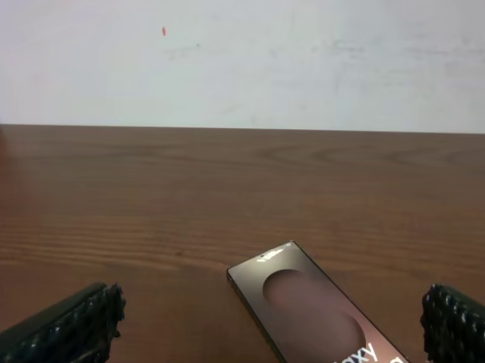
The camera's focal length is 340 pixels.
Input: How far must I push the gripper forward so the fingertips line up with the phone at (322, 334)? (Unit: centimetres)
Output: 11
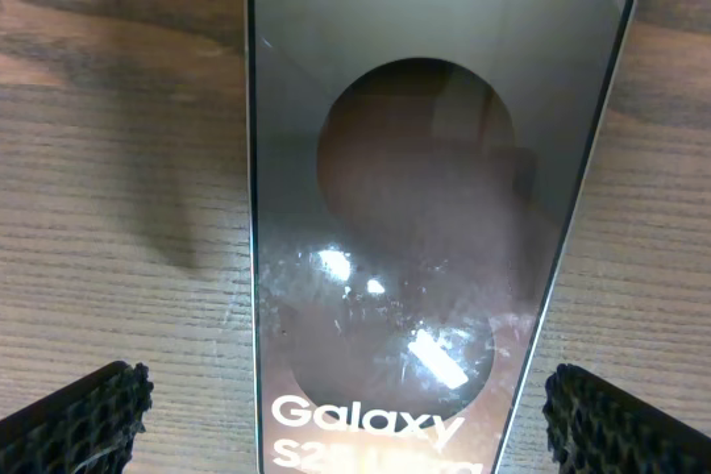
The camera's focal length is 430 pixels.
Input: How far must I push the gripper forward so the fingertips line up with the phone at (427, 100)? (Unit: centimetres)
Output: 3
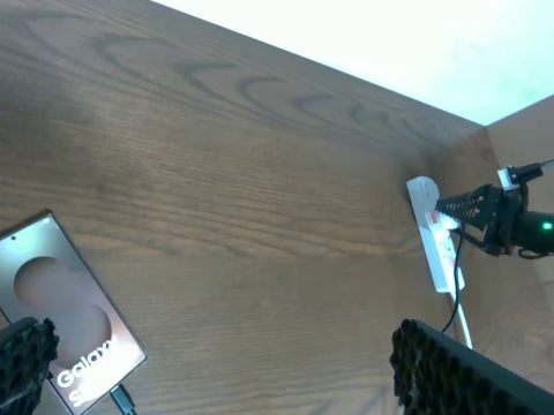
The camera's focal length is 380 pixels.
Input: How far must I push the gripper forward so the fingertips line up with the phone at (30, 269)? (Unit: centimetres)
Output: 19
